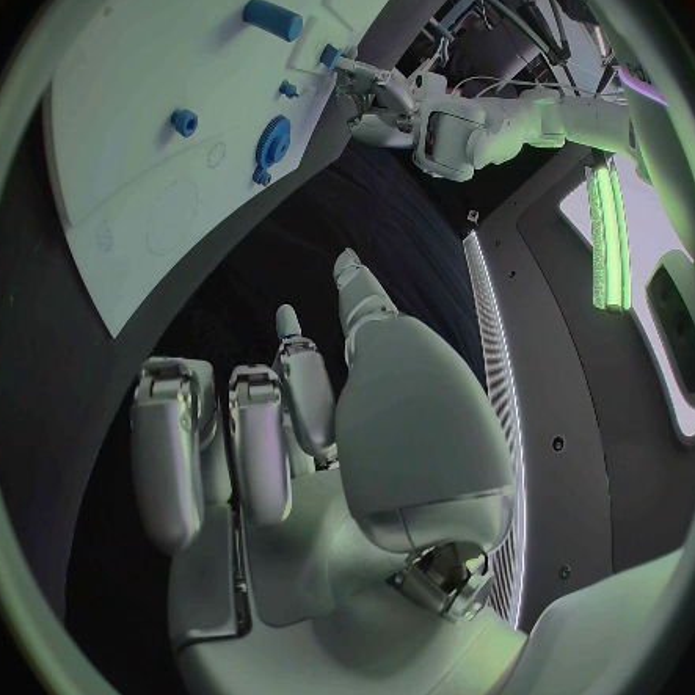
[INFO] depth to the spot at x=463, y=239: 283 cm
[INFO] the spot at x=411, y=225 vs the spot at x=438, y=189 farther: the spot at x=438, y=189
[INFO] Distance (the spot at x=527, y=248, the spot at x=476, y=269): 71 cm
[INFO] depth order the spot at x=527, y=248 vs the spot at x=184, y=287 - farther: the spot at x=527, y=248
[INFO] measured depth of the spot at x=476, y=269: 230 cm
[INFO] camera range to the spot at x=160, y=303: 20 cm
